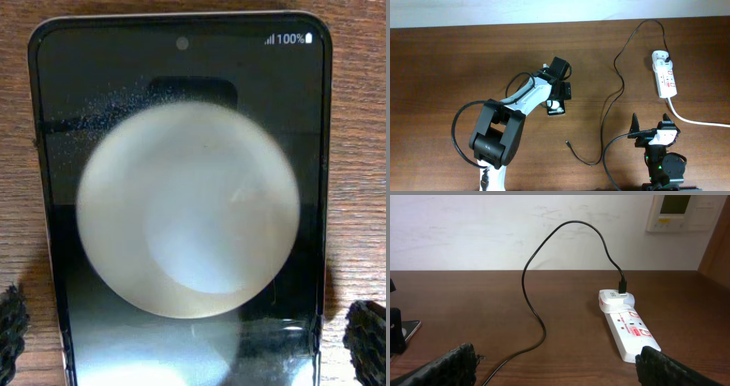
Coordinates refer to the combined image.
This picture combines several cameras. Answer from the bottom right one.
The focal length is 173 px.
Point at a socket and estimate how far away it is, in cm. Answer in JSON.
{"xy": [627, 327], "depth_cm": 31.9}
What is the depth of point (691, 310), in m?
0.417
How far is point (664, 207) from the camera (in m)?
0.526
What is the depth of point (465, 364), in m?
0.085
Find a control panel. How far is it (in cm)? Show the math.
Location: (677, 210)
Endpoints: (650, 213), (716, 213)
Apparent size = 716 − 650 = 66 px
Physical size ≈ 21.5 cm
Depth = focal length × physical size / apparent size = 173 × 21.5 / 66 = 56.4 cm
